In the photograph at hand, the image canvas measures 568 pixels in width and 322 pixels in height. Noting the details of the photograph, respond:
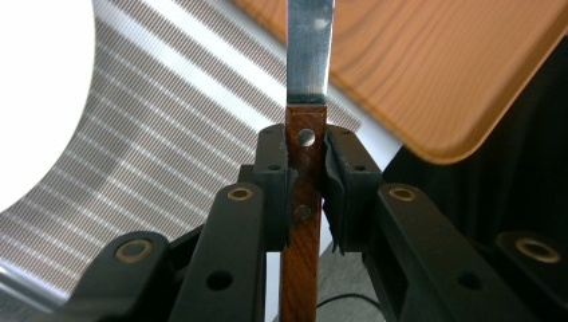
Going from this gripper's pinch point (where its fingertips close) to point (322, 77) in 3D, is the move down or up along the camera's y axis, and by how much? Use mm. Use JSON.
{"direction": "up", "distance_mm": 34}

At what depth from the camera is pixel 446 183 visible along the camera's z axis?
0.665 ft

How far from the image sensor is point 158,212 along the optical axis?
0.179 meters

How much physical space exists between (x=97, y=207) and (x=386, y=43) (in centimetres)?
20.7

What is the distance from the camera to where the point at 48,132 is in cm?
14.4

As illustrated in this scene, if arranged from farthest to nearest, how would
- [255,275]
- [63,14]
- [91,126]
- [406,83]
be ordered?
[406,83] → [91,126] → [63,14] → [255,275]

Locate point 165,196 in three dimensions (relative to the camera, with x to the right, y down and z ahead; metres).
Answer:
(-0.073, 0.022, 0.179)

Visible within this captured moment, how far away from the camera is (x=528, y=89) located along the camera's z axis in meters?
0.204

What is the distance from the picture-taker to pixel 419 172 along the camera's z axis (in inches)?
7.82

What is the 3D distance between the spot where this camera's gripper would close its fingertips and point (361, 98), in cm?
9.6

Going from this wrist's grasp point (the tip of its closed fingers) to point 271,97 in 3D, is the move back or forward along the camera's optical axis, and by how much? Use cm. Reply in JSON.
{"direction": "forward", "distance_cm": 6.9}

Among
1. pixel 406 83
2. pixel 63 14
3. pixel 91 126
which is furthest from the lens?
pixel 406 83

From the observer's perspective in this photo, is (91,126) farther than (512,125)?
No

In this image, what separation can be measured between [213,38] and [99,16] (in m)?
0.063

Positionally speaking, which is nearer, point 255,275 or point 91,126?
point 255,275

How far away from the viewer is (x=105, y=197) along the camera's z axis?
0.173 meters

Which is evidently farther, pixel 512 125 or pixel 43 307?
pixel 512 125

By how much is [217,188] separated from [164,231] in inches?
1.68

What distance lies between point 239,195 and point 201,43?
12.8 centimetres

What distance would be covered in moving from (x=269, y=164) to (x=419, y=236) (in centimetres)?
4.2

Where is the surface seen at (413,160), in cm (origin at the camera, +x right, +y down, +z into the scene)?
(8.9, 0.0, 19.7)

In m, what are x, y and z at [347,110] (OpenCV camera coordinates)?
(0.042, -0.032, 0.190)

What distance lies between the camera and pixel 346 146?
0.093 m

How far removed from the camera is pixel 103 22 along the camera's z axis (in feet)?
0.533

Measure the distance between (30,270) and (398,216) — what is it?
0.700 ft

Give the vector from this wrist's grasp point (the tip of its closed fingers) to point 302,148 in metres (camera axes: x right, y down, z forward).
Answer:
(-0.004, -0.011, -0.015)

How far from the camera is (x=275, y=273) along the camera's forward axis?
198mm
